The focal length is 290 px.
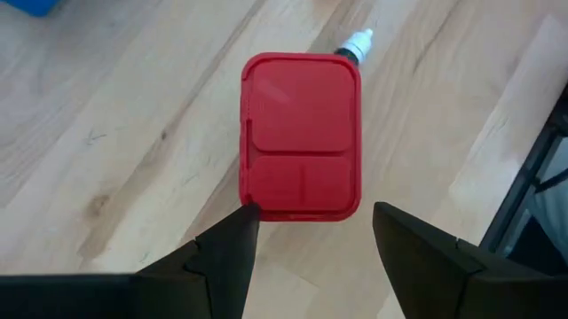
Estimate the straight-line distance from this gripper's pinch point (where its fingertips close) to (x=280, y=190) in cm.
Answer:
1.5

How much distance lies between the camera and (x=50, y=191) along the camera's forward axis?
0.172 meters

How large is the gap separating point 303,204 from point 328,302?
0.402 ft

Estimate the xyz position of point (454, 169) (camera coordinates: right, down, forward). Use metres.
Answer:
(0.127, 0.006, 0.216)

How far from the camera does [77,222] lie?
174mm

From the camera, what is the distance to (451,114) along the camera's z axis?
21.6 centimetres

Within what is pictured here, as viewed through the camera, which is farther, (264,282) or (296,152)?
(264,282)

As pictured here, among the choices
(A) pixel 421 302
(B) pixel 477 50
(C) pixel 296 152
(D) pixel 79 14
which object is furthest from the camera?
(B) pixel 477 50

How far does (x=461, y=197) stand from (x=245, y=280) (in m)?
0.195

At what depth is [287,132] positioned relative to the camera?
110mm

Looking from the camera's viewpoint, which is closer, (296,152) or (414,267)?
(414,267)

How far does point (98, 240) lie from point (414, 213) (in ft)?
0.702

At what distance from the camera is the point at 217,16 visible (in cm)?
18.9

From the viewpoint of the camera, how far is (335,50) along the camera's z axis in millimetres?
202

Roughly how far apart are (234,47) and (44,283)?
0.181m

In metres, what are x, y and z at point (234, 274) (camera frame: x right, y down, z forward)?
(-0.014, 0.030, 0.077)

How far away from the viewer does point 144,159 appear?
0.594ft

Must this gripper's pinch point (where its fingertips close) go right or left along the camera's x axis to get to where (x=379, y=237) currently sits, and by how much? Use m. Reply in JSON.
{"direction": "right", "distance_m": 0.022}

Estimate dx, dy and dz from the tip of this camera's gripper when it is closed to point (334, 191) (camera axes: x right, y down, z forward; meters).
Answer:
(0.009, -0.008, 0.003)

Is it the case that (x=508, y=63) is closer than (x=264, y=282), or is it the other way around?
(x=264, y=282)

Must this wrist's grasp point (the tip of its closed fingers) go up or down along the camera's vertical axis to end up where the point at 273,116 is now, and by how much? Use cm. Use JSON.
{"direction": "up", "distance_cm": 3.7}

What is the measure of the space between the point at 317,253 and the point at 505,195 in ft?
0.515

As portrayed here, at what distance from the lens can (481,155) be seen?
0.721 ft

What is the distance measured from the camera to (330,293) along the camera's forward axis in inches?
7.85

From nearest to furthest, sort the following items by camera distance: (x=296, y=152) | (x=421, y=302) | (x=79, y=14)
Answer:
(x=421, y=302)
(x=296, y=152)
(x=79, y=14)

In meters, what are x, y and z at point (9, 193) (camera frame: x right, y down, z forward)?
(-0.164, 0.019, 0.169)

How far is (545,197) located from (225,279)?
0.867ft
